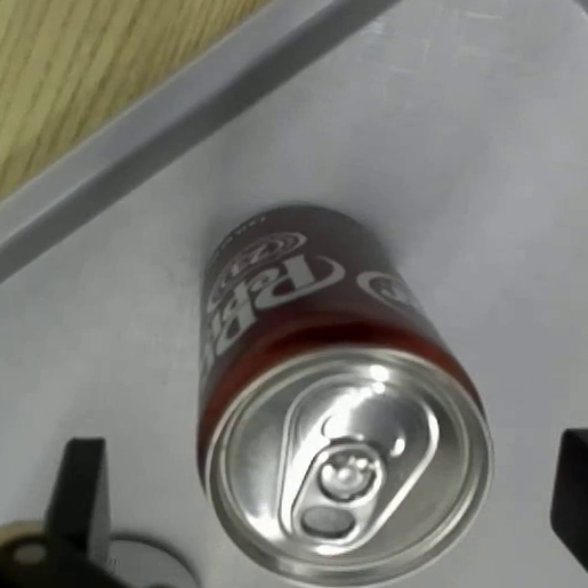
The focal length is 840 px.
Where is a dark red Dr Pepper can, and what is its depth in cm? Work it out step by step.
Pixel: (343, 424)
Edge pixels: (202, 480), (433, 328)
Size in the image = sqrt((433 - 202)^2 + (480 - 328)^2) = 277 px
Actual size ≈ 5.2 cm
Distance = focal length * actual size / size in the image = 840 * 5.2 / 277 = 15.8 cm
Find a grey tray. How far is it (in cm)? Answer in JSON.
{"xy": [505, 110], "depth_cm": 23.0}
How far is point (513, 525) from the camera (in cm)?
28.6
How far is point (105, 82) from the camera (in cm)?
23.4
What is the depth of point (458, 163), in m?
0.24
